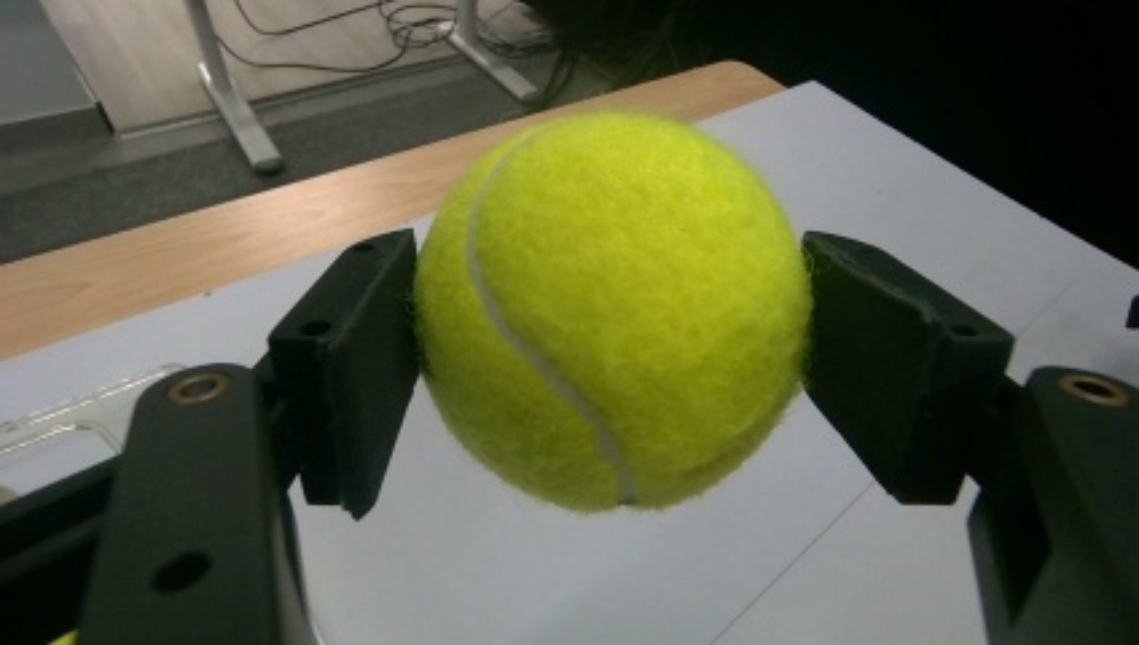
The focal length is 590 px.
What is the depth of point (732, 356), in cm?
8.7
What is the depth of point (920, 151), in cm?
54.8
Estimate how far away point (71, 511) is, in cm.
6.7
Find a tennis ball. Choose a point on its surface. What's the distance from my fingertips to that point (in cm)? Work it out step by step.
Where the fingertips would meet: pixel (594, 297), depth ≈ 10.8 cm
Tennis ball: pixel (613, 288), depth ≈ 8.3 cm
Ahead = object depth − fingertip depth = 8.3 − 10.8 = -2.5 cm
Right of the fingertips ≈ 0.2 cm
Down from the fingertips ≈ 0.0 cm
Total distance = √(ahead² + right² + down²) = √((-2.5)² + 0.2² + 0.0²) = 2.5 cm
